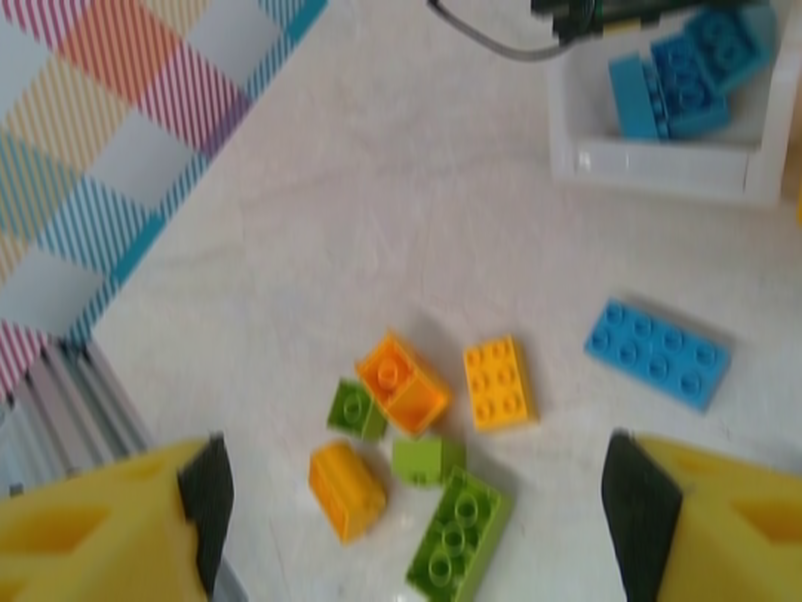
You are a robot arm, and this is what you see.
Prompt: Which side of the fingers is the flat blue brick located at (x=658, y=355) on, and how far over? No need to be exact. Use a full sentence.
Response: The horizontal offset in the image from the tool tip to the flat blue brick located at (x=658, y=355) is 12 cm right.

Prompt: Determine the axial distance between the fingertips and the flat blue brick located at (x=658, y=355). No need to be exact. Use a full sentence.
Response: The along-axis distance from the fingertips to the flat blue brick located at (x=658, y=355) works out to 17 cm.

